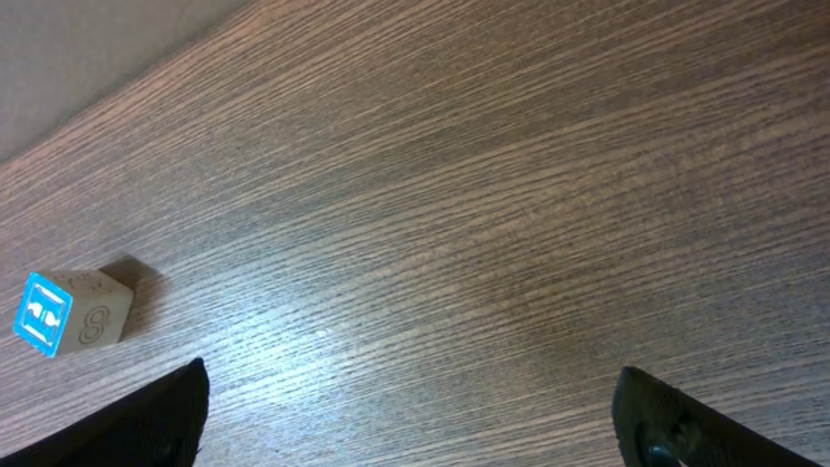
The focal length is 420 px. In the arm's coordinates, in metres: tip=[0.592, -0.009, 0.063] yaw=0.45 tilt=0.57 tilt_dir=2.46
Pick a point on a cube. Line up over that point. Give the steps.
Cube: at (73, 310)
Spot straight below the gripper: (458, 337)
Gap right in the image ~ -0.160 m
Gap up in the image ~ 0.006 m
Image right, in the arm's axes = (cos(yaw), sin(yaw)) = (cos(0.45), sin(0.45)) = (0.900, 0.435)
Image up, in the arm's axes = (-sin(yaw), cos(yaw)) = (-0.435, 0.900)
Move = gap right * image right + gap up * image up = -0.160 * (0.900, 0.435) + 0.006 * (-0.435, 0.900) = (-0.147, -0.064) m
New position = tip + move = (0.592, -0.009) + (-0.147, -0.064) = (0.445, -0.073) m
Distance to move = sqrt((-0.147)**2 + (-0.064)**2) = 0.160 m
Lined up to begin with (within 0.02 m)? 0.160 >= 0.02, so no
